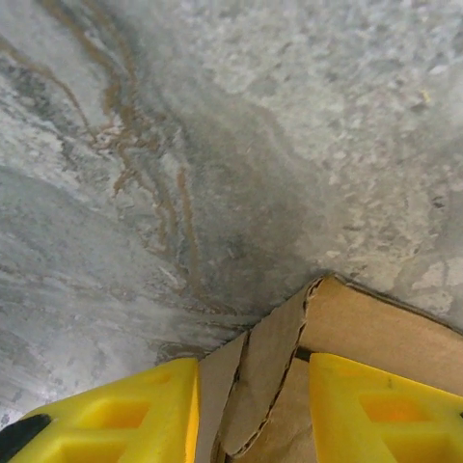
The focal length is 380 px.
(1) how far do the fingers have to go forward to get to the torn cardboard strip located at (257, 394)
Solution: Roughly 0.8cm.
